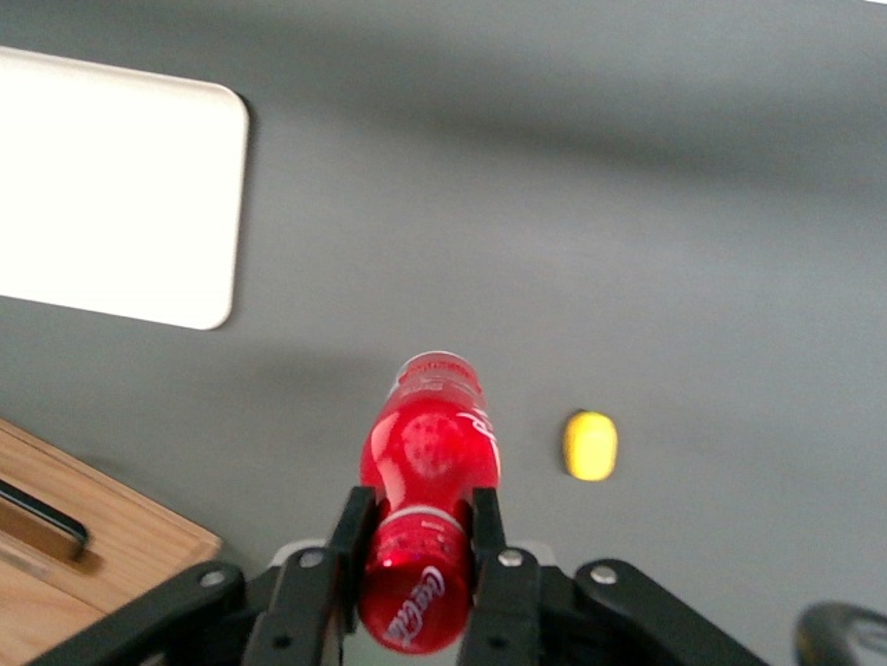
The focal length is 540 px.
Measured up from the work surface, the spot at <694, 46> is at 0.0 centimetres.
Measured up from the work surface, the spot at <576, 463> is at 4.0 centimetres.
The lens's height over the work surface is 59.5 centimetres.
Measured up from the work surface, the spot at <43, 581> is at 16.4 centimetres.
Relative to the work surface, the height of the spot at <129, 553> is 9.1 centimetres.
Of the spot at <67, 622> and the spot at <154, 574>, the spot at <67, 622> is higher.
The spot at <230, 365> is 0.0 centimetres above the work surface.
